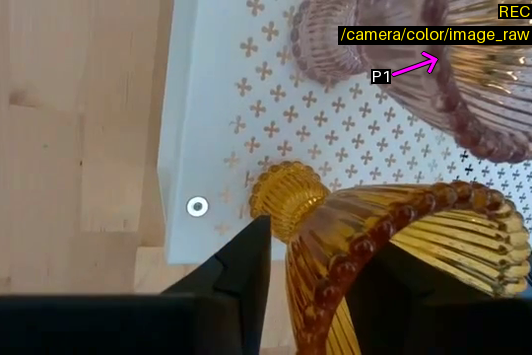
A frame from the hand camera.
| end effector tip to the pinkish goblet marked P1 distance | 67mm. |
